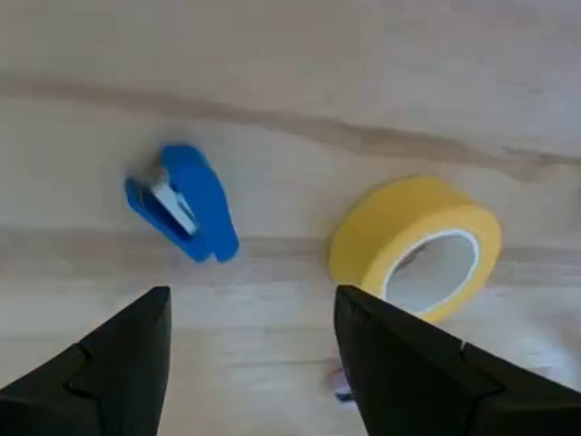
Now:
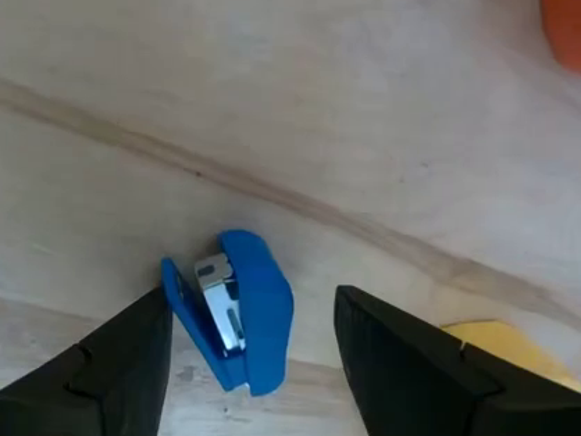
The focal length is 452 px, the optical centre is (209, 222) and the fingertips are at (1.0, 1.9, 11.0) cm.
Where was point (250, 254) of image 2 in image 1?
[185, 161]
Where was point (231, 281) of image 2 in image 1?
[171, 181]
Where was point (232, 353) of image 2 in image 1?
[192, 233]
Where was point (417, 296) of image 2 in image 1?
[341, 167]
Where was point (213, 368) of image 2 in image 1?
[181, 247]
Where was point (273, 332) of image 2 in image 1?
[216, 213]
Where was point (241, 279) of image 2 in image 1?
[178, 179]
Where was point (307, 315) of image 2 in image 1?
[247, 197]
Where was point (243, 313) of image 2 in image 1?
[189, 203]
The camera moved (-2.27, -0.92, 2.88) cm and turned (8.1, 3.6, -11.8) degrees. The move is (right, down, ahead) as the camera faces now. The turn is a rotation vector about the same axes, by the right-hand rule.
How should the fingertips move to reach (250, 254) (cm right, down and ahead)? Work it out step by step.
In image 1: (185, 161)
Lens distortion: small
Without the rotation = (185, 161) rotated by (-8.1, -3.6, 11.8) degrees = (163, 218)
Parallax in x = 163 - 250 = -87 px
Pixels from centre = 163 - 209 = -46 px
Depth = (focal length * move right - pixels from centre * move ahead) / parallax = (452 * (-2.27) - (-46) * 2.88) / (-87) = (-1026.04 - (-132.48)) / (-87) = -893.56 / (-87) = 10.3 cm
Right of the camera = (x - centre x) * depth / focal length = (250 - 209) * 10.3 / 452 = 0.9 cm
Down from the camera = (y - centre y) * depth / focal length = (254 - 222) * 10.3 / 452 = 0.7 cm
From the fingertips = (right, down, depth) - fingertips = (0.9, 0.7, 10.3) - (1.0, 1.9, 11.0) = (-0.1, -1.2, -0.7) cm
Is that point where the fingertips would close? maybe
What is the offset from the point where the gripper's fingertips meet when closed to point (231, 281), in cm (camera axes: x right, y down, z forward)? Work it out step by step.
In image 1: (171, 181)
Lens distortion: small
Without the rotation = (171, 181) rotated by (-8.1, -3.6, 11.8) degrees = (145, 235)
Parallax in x = 145 - 231 = -86 px
Pixels from centre = 145 - 209 = -64 px
Depth = (focal length * move right - pixels from centre * move ahead) / parallax = (452 * (-2.27) - (-64) * 2.88) / (-86) = (-1026.04 - (-184.32)) / (-86) = -841.72 / (-86) = 9.8 cm
Right of the camera = (x - centre x) * depth / focal length = (231 - 209) * 9.8 / 452 = 0.5 cm
Down from the camera = (y - centre y) * depth / focal length = (281 - 222) * 9.8 / 452 = 1.3 cm
From the fingertips = (right, down, depth) - fingertips = (0.5, 1.3, 9.8) - (1.0, 1.9, 11.0) = (-0.5, -0.6, -1.2) cm
Is that point where the fingertips would close? yes
